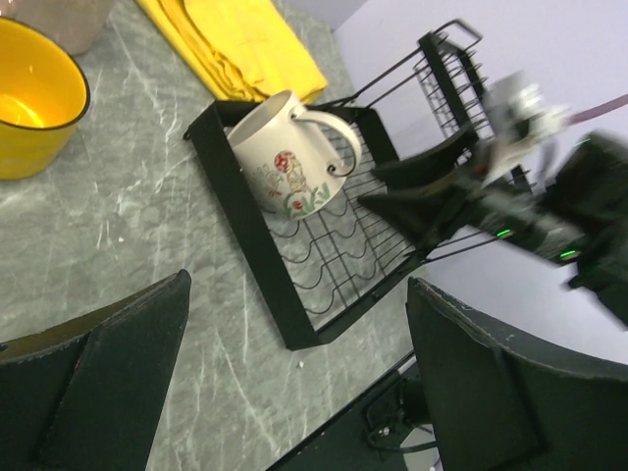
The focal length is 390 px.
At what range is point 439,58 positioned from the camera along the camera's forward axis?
1.440 feet

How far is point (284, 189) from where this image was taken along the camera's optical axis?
412 millimetres

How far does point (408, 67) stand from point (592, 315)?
58.7 centimetres

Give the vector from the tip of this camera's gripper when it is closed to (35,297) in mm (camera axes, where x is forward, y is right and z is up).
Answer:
(141, -206, -28)

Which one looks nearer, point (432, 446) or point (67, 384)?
point (67, 384)

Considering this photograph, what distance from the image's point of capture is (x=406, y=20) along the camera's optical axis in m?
0.793

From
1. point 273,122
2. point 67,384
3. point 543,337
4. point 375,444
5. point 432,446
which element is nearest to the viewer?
point 67,384

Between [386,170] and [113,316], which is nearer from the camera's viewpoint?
[113,316]

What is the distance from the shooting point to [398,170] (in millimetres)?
407

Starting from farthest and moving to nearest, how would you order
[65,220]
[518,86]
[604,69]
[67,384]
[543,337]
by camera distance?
[543,337], [604,69], [65,220], [518,86], [67,384]

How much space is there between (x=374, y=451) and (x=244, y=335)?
240 millimetres

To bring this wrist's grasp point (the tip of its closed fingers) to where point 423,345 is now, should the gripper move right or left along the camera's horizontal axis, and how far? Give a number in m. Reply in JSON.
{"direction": "right", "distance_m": 0.043}

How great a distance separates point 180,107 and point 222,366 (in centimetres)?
30.5

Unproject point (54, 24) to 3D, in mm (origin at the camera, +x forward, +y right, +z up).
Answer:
(338, -230, 191)

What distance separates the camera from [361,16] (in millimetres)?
854

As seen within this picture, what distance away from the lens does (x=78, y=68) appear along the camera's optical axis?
0.943 ft

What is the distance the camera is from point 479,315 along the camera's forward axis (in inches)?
4.01

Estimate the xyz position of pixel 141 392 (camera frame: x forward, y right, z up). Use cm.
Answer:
(10.9, -4.9, -4.4)

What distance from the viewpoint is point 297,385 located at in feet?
1.454

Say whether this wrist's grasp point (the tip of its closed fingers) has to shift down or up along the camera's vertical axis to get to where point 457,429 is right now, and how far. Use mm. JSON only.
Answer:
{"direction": "down", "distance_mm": 31}

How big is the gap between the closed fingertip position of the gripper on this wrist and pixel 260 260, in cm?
26.6

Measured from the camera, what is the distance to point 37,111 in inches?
12.71

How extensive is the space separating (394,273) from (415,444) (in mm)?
249

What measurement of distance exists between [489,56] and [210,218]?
609 millimetres

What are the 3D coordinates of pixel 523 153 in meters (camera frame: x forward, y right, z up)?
(0.302, 0.167, 0.067)

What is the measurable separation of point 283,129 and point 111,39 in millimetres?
229

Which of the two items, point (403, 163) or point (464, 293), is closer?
point (403, 163)
